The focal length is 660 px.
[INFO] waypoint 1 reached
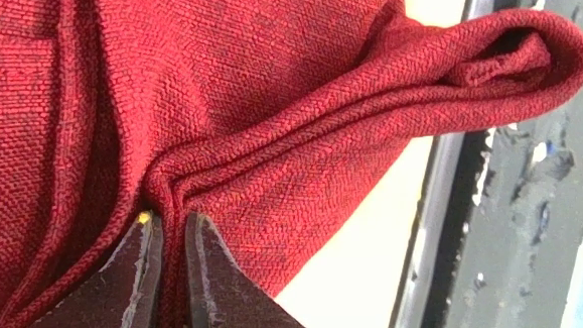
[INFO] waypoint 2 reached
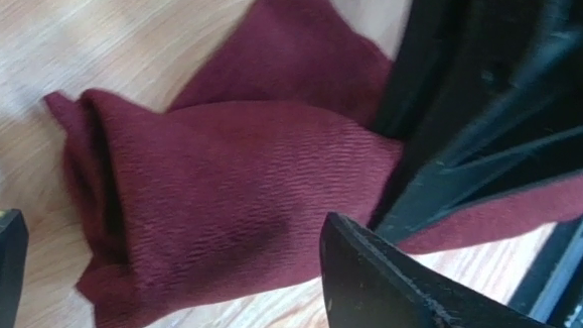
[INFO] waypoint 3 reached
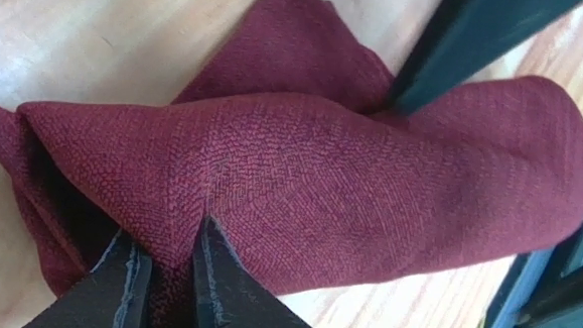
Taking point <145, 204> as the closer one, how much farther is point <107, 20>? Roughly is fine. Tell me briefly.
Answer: Estimated 42 millimetres.
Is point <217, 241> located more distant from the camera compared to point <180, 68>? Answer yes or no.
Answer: no
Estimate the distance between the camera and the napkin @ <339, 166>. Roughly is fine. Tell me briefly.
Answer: Close to 176 millimetres.
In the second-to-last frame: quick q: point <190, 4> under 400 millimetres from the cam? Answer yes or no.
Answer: yes
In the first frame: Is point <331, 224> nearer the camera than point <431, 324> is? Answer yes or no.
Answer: yes
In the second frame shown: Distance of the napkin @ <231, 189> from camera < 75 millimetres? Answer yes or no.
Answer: no
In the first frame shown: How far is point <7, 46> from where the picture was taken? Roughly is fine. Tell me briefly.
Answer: Point <7, 46> sits about 114 millimetres away.
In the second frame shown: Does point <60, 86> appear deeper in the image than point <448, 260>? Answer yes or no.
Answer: no
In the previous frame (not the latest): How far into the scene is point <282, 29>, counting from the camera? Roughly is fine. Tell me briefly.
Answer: Depth: 240 millimetres.
